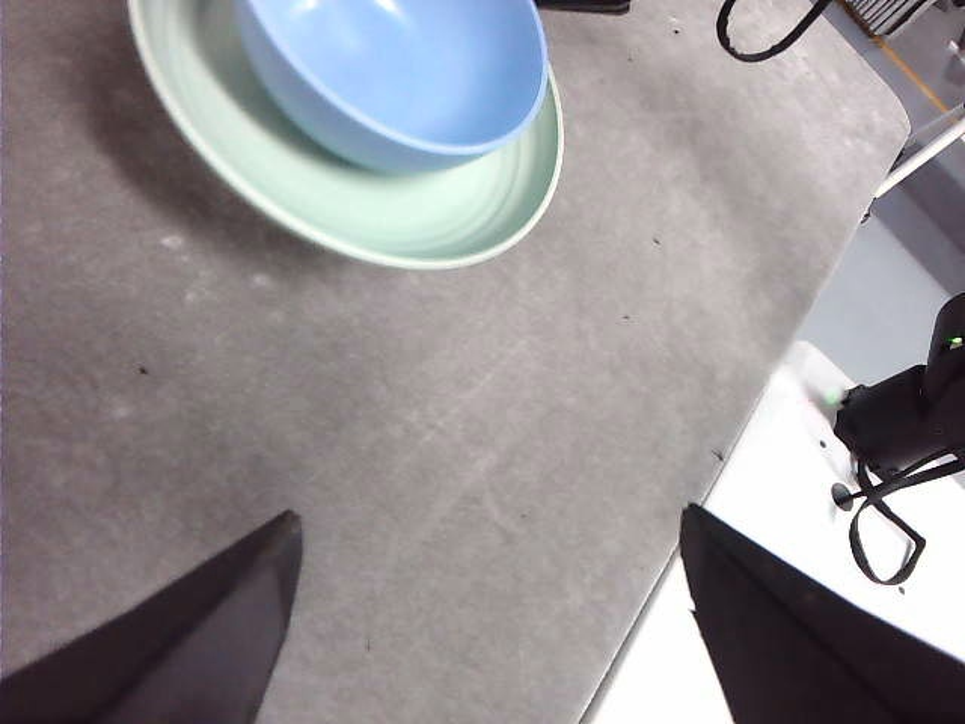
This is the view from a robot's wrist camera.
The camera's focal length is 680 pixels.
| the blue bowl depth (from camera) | 38.4 cm |
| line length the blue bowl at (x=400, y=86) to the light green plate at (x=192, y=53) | 10.6 cm |
